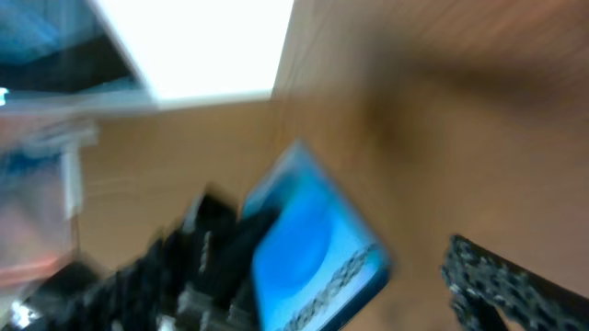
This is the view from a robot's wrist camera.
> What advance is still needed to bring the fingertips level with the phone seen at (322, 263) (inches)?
1.9
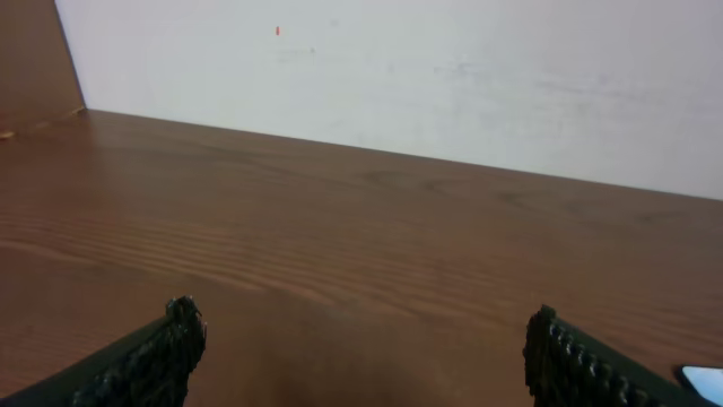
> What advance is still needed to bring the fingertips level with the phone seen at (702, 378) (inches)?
5.1
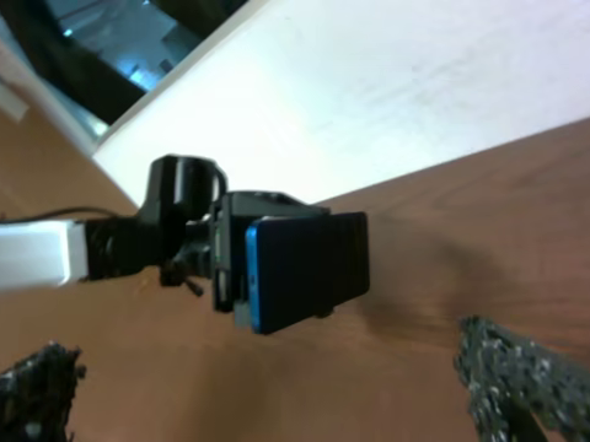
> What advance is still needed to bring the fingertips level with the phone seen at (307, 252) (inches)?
6.7
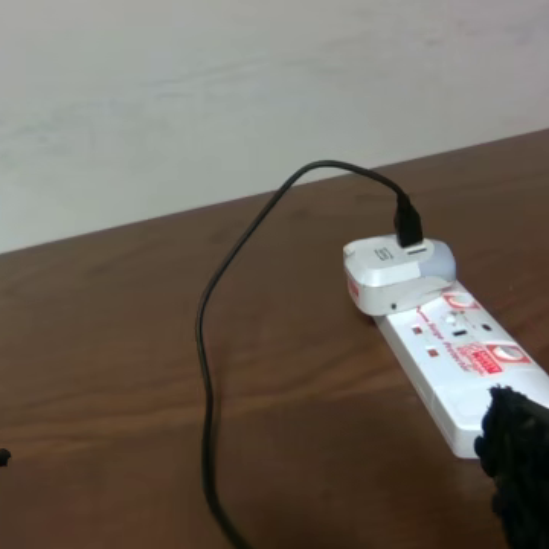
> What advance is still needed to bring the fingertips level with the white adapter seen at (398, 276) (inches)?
8.9
